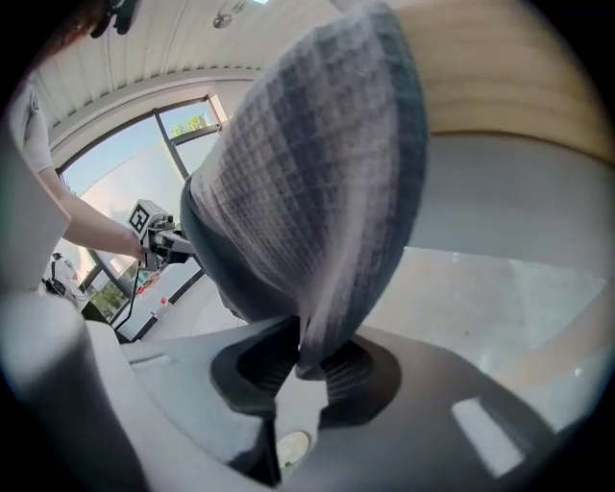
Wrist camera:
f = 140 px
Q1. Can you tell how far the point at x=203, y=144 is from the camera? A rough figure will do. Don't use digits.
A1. Sixty-eight inches.

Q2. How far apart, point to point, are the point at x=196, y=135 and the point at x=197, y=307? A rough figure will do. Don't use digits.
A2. Ninety-eight inches.

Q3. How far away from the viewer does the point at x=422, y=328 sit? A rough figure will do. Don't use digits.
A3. Nineteen inches.

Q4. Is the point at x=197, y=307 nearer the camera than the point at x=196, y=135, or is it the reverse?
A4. The point at x=197, y=307.

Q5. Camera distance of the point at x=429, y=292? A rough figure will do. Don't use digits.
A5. Twenty-three inches.

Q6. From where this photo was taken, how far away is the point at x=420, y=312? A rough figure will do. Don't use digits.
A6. Twenty-one inches.

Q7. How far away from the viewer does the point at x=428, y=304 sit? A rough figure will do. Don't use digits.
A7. Twenty-one inches.

